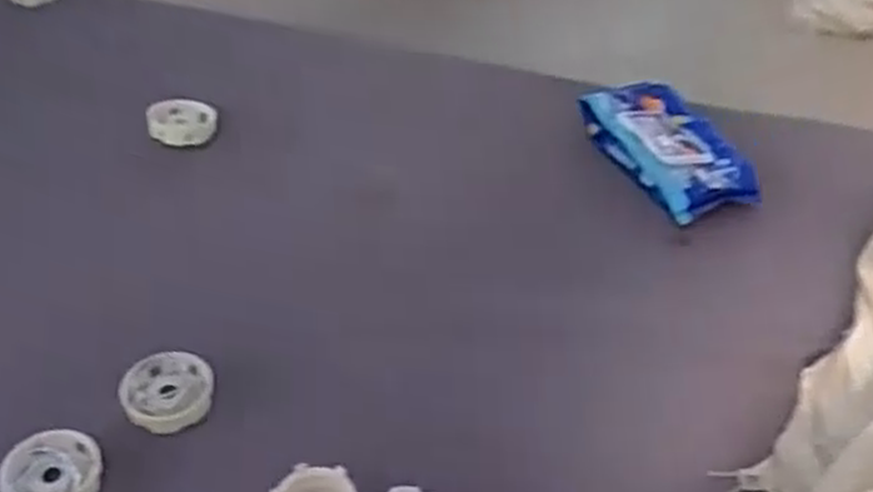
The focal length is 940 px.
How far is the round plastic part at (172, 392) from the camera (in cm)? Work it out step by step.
Opposite edges: (117, 390), (214, 390)
Real span ≈ 7.1 cm
Apparent span = 214 - 117 = 97 px
Distance from the camera = focal length · real span / apparent span = 940 · 7.1 / 97 = 68.8 cm
